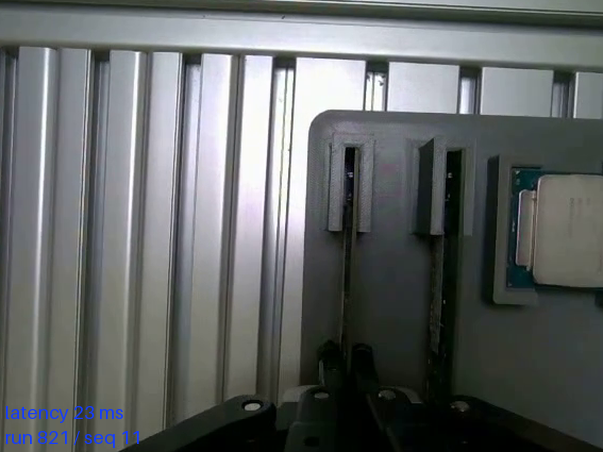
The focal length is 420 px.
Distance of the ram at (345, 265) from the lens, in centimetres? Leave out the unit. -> 16.5
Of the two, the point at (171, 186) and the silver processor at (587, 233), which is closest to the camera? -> silver processor at (587, 233)
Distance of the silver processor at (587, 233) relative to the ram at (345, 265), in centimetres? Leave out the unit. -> 9.1
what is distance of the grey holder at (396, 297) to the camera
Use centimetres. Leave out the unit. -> 16.7
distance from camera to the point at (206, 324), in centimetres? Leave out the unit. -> 17.9
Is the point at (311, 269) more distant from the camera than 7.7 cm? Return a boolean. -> true
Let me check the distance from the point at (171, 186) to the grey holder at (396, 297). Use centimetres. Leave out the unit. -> 10.5
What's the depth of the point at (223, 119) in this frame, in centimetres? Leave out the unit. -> 18.1
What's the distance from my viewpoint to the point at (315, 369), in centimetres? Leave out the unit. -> 16.8
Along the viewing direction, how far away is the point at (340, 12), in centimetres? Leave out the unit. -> 18.2
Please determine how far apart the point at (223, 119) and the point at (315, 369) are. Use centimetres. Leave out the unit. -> 11.1
